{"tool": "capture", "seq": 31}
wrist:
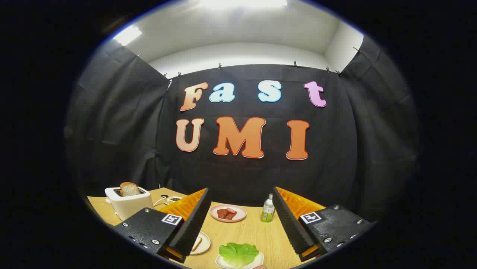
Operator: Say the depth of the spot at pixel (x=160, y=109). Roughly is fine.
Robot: Estimated at 1125 mm.
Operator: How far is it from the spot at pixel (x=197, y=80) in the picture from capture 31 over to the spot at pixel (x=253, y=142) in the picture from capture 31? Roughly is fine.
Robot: Looks like 967 mm.
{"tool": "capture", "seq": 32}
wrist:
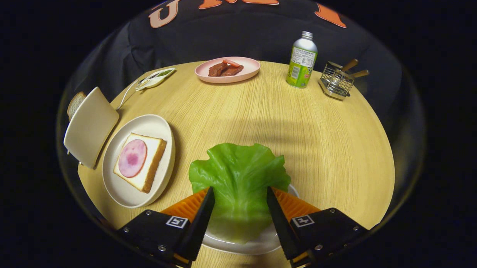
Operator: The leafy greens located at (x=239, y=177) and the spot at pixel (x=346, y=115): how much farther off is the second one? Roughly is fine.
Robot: Roughly 88 mm.
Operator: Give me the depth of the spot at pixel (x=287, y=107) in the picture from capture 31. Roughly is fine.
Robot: It's 852 mm away.
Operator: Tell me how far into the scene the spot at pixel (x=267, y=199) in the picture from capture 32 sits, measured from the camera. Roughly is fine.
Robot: 123 mm, roughly.
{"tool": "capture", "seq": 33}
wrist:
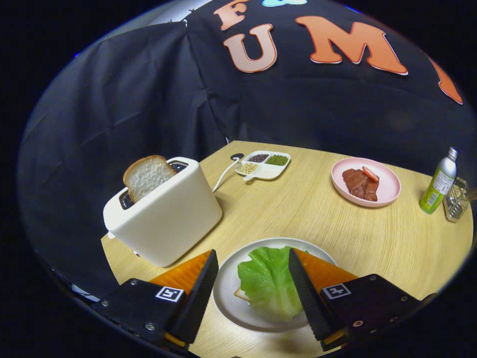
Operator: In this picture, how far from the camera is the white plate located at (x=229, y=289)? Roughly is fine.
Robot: 206 mm.
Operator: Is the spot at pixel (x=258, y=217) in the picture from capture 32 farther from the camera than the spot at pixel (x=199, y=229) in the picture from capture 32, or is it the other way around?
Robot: The farther one is the spot at pixel (x=258, y=217) in the picture from capture 32.
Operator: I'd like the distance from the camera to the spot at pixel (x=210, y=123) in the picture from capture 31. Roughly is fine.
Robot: Close to 956 mm.
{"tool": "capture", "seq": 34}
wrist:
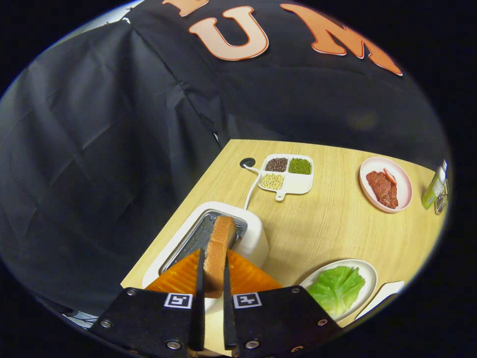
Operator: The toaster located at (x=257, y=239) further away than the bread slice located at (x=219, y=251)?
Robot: Yes
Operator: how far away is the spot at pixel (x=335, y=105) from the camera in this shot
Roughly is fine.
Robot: 462 mm or so.
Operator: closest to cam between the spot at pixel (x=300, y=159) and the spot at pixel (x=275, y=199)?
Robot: The spot at pixel (x=275, y=199) sits closer.
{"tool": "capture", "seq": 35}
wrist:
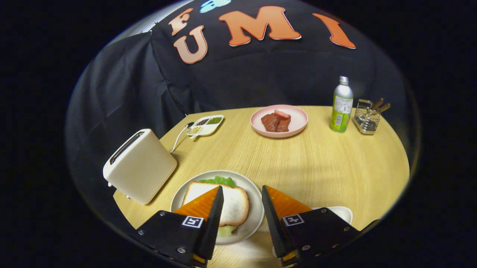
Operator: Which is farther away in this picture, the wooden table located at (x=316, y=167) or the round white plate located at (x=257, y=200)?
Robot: The wooden table is the farther one.
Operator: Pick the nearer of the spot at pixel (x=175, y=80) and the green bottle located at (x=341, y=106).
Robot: Looks like the green bottle located at (x=341, y=106).
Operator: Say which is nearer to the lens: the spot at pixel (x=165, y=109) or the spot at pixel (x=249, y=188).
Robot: The spot at pixel (x=249, y=188).
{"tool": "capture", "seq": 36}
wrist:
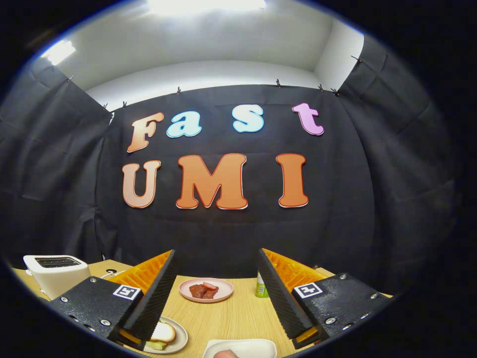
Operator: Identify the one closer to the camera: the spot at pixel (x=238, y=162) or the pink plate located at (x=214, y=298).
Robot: Pretty sure it's the pink plate located at (x=214, y=298).
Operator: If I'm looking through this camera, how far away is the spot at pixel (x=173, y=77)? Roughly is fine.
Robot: Roughly 1189 mm.
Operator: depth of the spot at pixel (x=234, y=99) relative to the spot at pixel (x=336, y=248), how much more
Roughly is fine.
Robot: By about 296 mm.
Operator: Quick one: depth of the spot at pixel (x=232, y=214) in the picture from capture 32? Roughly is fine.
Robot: Approximately 110 mm.
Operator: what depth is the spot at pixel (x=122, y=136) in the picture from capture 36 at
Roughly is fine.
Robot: It's roughly 993 mm from the lens.
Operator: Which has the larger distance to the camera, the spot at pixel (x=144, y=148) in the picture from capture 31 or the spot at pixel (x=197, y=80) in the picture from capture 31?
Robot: I think the spot at pixel (x=197, y=80) in the picture from capture 31.
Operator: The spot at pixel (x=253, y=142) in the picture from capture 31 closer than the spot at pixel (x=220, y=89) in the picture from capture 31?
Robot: Yes
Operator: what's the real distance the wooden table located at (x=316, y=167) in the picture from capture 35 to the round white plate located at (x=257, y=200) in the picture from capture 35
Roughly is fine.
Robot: Approximately 160 mm.
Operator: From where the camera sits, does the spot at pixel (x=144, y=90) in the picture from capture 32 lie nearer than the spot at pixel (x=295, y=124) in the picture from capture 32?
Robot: No
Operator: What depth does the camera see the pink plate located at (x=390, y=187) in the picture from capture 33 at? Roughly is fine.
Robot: I'd say 287 mm.
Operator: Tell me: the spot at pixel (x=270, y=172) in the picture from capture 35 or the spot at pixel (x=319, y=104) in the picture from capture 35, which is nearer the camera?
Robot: The spot at pixel (x=270, y=172) in the picture from capture 35 is nearer the lens.
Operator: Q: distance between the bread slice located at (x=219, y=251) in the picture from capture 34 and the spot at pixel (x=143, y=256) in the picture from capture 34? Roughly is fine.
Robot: Roughly 428 mm in a straight line.
